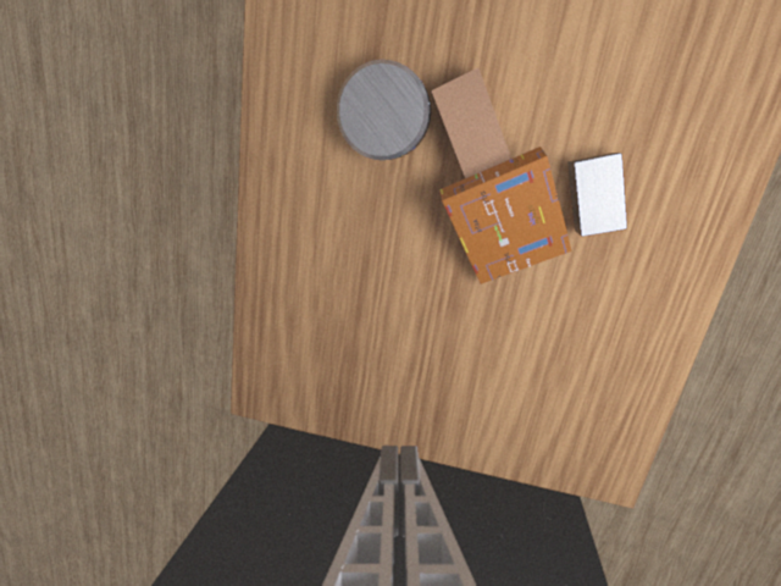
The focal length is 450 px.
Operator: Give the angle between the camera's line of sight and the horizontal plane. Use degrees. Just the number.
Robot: 70
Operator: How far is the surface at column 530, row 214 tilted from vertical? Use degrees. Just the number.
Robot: 64
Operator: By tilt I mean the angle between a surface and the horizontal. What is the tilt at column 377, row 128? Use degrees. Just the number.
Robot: 0
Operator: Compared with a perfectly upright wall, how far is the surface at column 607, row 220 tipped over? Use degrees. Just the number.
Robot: 90
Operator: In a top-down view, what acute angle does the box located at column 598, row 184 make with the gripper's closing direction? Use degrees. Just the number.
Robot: 78
